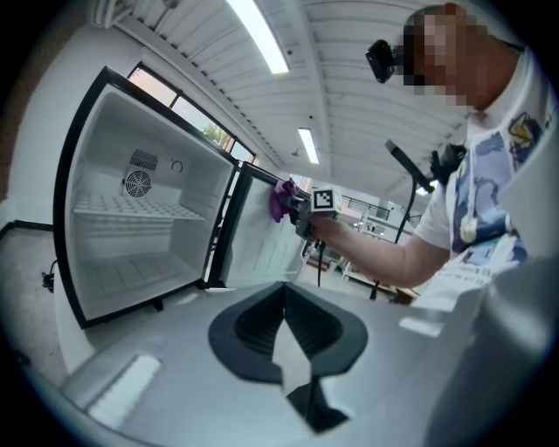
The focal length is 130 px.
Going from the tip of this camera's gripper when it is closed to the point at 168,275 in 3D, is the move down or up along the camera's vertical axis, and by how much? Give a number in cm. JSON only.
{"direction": "down", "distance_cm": 12.0}

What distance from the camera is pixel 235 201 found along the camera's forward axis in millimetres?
375

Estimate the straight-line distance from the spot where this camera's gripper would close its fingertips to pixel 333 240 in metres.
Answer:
0.279

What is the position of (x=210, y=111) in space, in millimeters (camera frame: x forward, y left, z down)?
(1925, 1342, -2076)

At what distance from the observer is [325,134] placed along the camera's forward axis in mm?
1976

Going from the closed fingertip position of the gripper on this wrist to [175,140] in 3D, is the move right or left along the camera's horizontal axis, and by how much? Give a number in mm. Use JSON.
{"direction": "left", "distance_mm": 259}

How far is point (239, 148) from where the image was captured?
10.119 feet

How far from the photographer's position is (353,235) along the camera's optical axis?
33.1 centimetres

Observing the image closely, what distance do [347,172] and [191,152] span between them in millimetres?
3794

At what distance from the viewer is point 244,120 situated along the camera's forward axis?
8.000 ft

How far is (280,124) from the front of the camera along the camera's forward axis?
2.341 metres

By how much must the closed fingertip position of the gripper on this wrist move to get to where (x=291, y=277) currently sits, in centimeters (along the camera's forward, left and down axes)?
(43.2, -3.6, 19.6)

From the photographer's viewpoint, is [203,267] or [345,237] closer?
[345,237]

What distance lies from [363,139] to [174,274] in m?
2.839

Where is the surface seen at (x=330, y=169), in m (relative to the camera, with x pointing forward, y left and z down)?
(3.471, -1.394, -1.408)

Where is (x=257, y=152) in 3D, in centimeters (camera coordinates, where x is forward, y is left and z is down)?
(350.4, 68.3, -192.5)

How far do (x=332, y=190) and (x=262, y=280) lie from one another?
41.1 cm

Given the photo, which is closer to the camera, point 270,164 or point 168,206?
point 168,206

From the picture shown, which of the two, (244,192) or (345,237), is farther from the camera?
(244,192)

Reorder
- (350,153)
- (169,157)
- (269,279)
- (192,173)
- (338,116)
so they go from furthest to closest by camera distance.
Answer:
(350,153), (338,116), (269,279), (192,173), (169,157)

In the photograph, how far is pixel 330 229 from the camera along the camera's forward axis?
35.1 cm

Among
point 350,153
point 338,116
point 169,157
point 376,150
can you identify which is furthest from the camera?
point 350,153

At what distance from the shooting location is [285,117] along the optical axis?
208.9cm

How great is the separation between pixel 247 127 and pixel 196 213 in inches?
120.55

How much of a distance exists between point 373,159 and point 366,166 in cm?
35.8

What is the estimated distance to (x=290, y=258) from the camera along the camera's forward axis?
551mm

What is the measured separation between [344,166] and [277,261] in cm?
340.1
